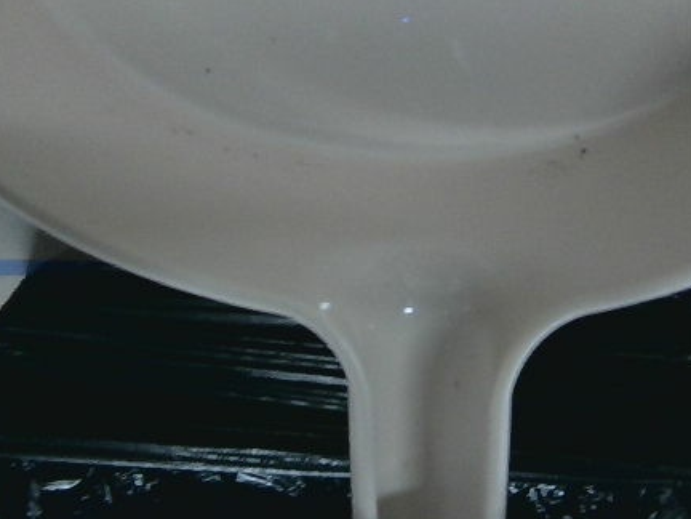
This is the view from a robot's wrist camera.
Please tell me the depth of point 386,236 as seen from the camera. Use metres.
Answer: 0.143 metres
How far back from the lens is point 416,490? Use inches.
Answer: 5.2 inches
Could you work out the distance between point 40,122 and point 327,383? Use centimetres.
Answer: 14.5 centimetres
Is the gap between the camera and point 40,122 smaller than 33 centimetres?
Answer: Yes
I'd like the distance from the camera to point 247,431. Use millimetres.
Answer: 245 millimetres
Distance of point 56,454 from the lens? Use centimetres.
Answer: 24.5 centimetres
